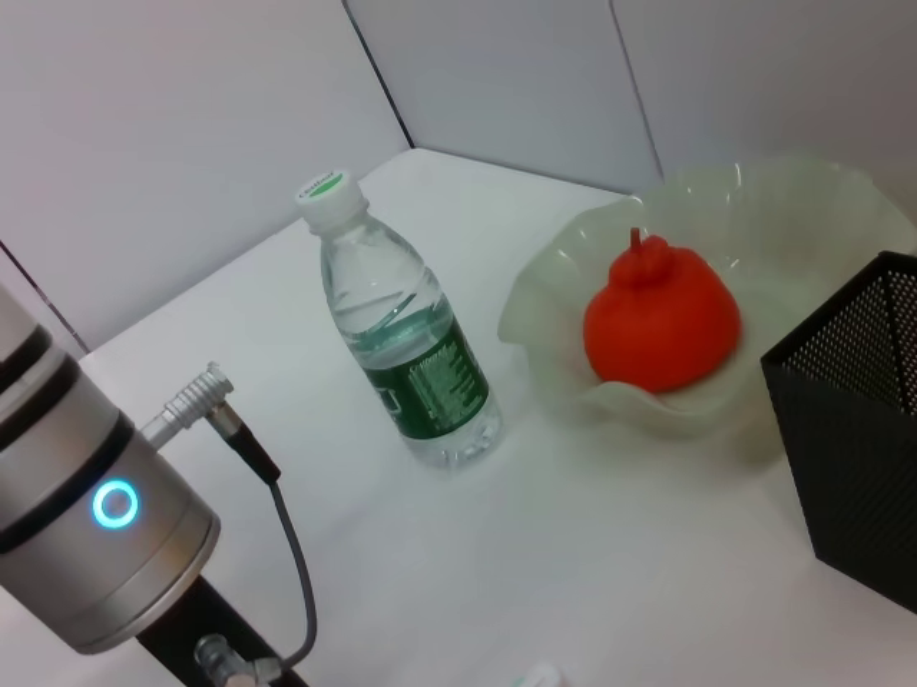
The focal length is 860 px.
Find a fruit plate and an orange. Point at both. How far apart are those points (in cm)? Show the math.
Fruit plate: at (803, 201), depth ≈ 49.4 cm
Orange: at (661, 319), depth ≈ 45.3 cm
Gap across the image ≈ 11.2 cm
Depth gap = 49.4 - 45.3 = 4.1 cm
Distance = √(gap across the image² + depth gap²) = √(11.2² + 4.1²) = 11.9 cm
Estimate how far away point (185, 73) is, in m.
0.819
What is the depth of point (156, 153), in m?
0.830
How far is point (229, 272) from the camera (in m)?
0.877
